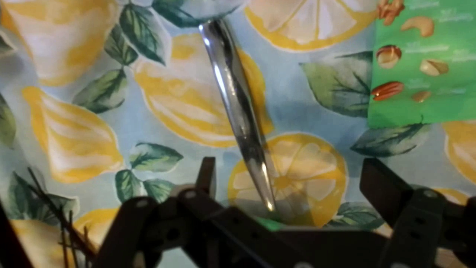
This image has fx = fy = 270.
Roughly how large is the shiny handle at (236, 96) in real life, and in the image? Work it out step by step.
Real size ~ 13.0 cm
Endpoints: (212, 21), (275, 215)
Size in pixels = sqrt((275 - 212)**2 + (215 - 21)**2) = 204 px
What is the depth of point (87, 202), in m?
0.21
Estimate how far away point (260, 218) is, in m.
0.19
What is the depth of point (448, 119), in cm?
14.5
